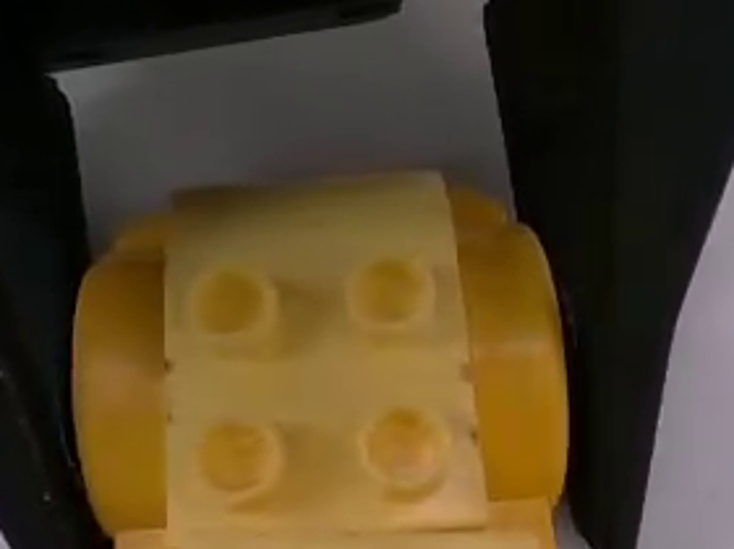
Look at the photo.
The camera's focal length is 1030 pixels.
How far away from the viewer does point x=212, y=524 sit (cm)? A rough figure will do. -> approx. 10cm
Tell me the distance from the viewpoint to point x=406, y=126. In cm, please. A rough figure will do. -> approx. 16cm
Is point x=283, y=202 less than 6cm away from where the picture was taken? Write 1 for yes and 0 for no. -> 0
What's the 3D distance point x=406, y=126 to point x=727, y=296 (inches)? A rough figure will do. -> approx. 2in
